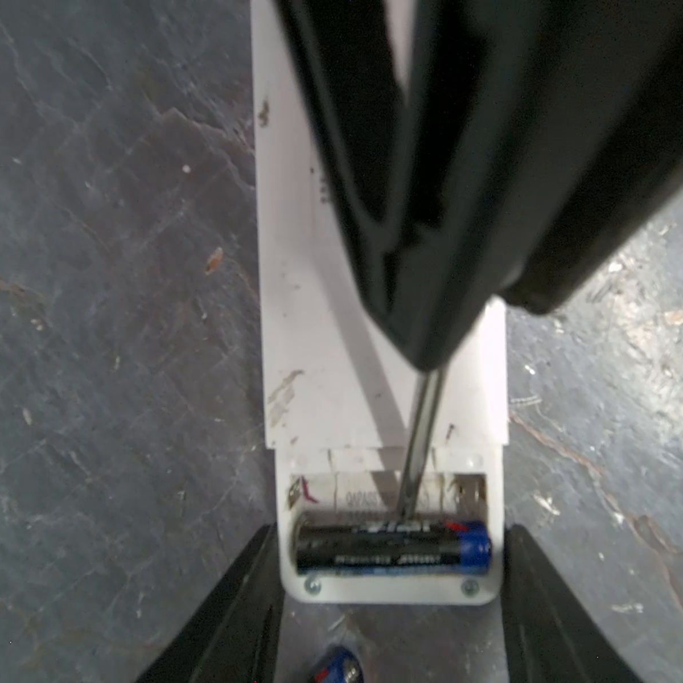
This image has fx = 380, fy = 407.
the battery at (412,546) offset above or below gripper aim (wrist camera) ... up 1 centimeter
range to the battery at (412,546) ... 8 centimeters
